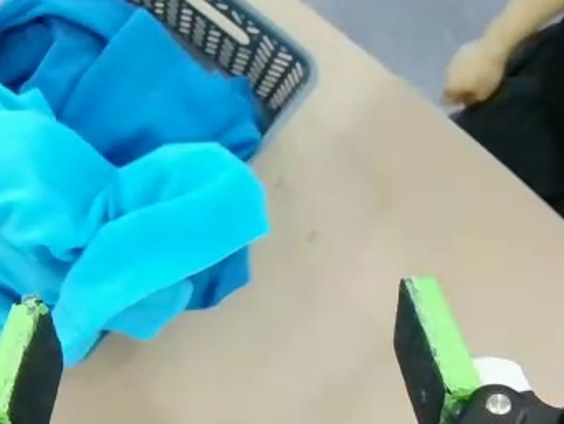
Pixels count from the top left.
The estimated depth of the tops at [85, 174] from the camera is 35.6 cm.
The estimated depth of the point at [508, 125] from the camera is 74.5 cm.
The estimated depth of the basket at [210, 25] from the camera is 51.0 cm.
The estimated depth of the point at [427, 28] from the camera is 160.7 cm.
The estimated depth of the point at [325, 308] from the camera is 56.1 cm.
